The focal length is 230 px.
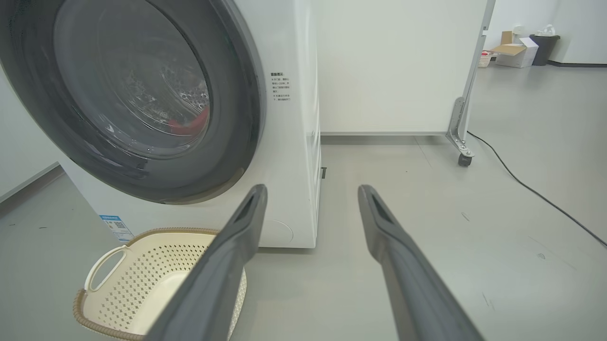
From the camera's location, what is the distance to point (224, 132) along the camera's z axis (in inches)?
15.79

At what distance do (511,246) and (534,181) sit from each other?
0.381 metres

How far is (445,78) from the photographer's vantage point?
2.859 ft

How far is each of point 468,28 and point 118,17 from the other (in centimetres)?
100.4

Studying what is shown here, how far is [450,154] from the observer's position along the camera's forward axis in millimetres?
989

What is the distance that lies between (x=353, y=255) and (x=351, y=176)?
0.387 metres

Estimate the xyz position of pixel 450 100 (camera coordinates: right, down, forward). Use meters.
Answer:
(0.591, -0.356, 0.913)

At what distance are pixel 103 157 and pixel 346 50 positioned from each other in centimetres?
82.9

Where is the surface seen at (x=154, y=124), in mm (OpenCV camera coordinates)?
(-317, -137, 491)

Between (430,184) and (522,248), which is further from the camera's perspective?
(430,184)

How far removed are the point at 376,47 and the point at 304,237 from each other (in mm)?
737

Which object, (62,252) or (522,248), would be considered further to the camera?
(62,252)

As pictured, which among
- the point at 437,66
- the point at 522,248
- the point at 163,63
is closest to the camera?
the point at 163,63

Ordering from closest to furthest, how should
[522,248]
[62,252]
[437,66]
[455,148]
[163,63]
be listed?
[163,63]
[522,248]
[62,252]
[437,66]
[455,148]

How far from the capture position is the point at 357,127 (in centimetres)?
102.4

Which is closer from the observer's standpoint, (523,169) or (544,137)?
(523,169)

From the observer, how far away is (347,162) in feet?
3.319

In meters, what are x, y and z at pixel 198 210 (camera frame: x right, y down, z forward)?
(-0.251, 0.054, 0.557)

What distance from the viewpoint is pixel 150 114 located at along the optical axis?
18.82 inches

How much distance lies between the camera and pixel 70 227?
786mm

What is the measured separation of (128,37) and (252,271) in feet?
1.801

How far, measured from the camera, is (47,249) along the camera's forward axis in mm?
704

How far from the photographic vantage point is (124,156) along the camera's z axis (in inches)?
19.21
